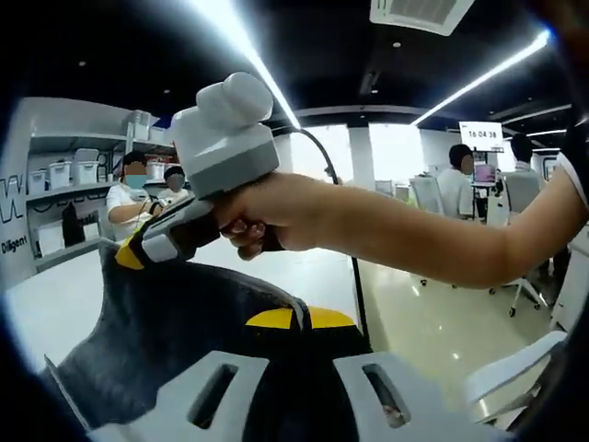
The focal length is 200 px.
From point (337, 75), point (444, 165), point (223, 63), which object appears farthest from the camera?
point (444, 165)

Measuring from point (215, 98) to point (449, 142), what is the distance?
7153 mm

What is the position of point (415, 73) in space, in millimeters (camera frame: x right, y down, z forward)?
(2389, -2985, 2594)

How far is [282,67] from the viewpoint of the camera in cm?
273.3

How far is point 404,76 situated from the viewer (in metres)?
2.83

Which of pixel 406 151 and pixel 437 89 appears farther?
pixel 406 151

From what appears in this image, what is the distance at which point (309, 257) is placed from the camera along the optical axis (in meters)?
0.47

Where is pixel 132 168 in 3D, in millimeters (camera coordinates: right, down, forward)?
(-1233, -381, 1039)

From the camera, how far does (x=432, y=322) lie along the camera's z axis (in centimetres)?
110.1

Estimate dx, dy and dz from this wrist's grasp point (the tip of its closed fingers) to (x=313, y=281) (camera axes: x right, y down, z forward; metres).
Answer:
(0.031, 0.063, 0.228)

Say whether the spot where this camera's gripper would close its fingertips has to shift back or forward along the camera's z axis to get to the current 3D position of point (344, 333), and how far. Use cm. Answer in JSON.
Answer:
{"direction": "back", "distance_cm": 5.2}

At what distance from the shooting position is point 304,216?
0.14 meters

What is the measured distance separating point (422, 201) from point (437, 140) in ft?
16.85

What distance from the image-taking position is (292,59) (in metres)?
2.50

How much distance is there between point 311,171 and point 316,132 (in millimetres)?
1238

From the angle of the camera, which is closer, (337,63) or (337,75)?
(337,63)

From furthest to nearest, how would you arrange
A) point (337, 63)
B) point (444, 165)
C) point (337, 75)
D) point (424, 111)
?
point (444, 165), point (424, 111), point (337, 75), point (337, 63)

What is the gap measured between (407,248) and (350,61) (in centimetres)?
387.2

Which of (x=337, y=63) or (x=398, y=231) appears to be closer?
(x=398, y=231)

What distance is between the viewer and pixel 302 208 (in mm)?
135

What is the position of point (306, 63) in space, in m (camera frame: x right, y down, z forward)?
(0.156, -2.776, 2.654)

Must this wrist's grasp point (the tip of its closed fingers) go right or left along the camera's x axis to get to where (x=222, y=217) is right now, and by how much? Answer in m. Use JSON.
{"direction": "left", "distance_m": 0.054}

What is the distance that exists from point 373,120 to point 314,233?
6035 millimetres

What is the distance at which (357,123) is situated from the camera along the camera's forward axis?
16.819ft

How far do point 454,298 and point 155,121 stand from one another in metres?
4.34

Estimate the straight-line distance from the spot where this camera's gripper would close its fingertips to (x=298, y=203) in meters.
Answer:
0.06

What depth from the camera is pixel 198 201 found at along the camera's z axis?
135mm
